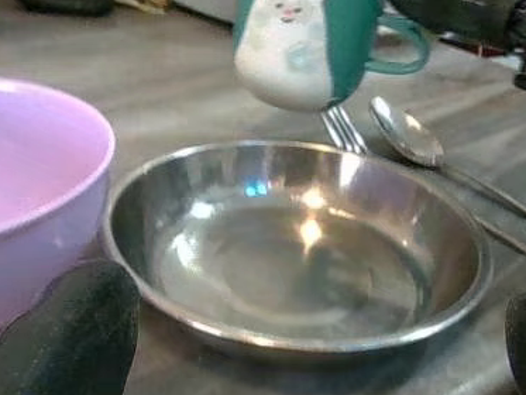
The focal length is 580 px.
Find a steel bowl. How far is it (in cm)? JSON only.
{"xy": [298, 246], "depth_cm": 27.0}
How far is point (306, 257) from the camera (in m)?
0.27
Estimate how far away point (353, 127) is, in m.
0.40
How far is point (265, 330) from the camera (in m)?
0.22
